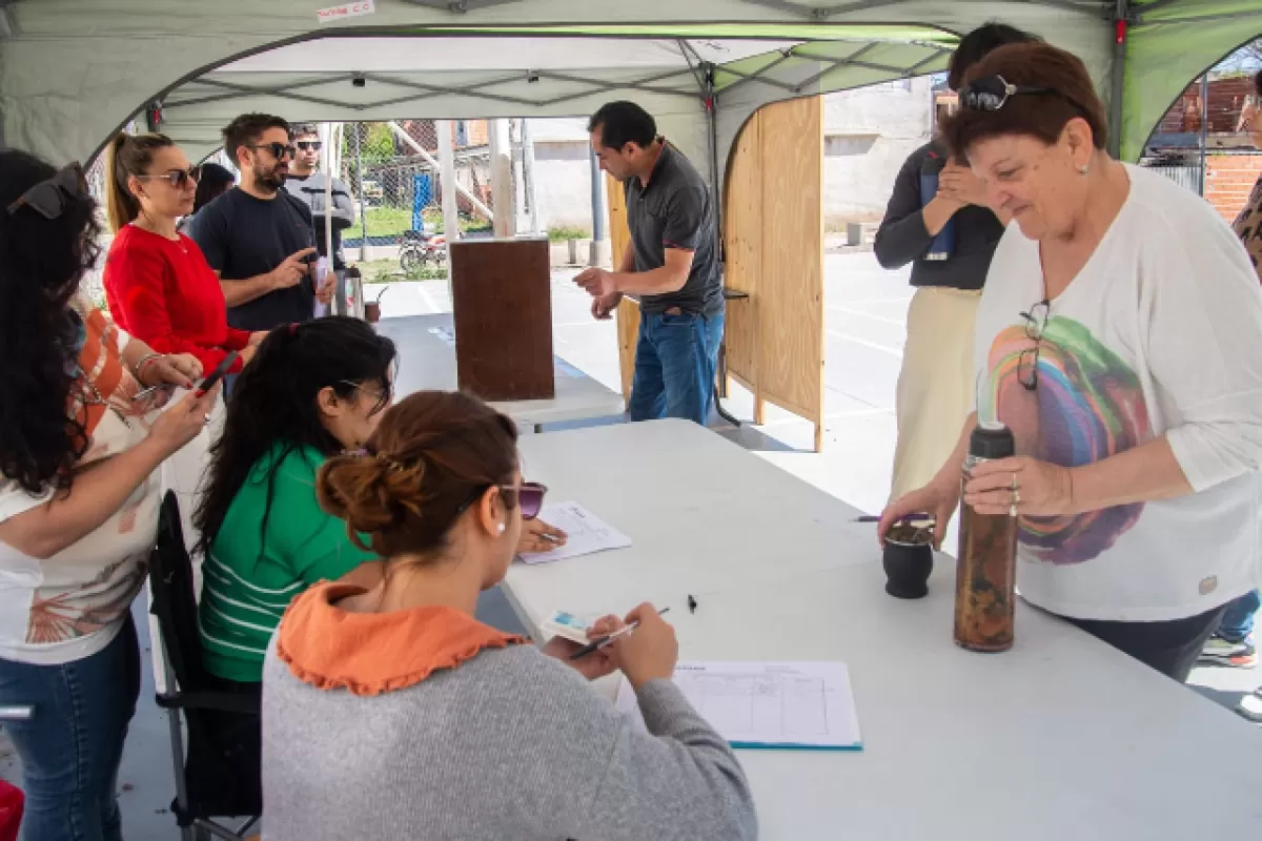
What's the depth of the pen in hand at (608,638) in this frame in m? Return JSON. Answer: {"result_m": 1.60}
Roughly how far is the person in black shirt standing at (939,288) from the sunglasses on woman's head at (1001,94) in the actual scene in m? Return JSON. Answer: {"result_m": 1.48}
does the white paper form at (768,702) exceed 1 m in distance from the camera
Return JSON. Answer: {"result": true}
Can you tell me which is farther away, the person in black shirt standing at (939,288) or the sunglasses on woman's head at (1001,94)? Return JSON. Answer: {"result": "person in black shirt standing"}
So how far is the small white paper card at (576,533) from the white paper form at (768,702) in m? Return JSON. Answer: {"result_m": 0.67}
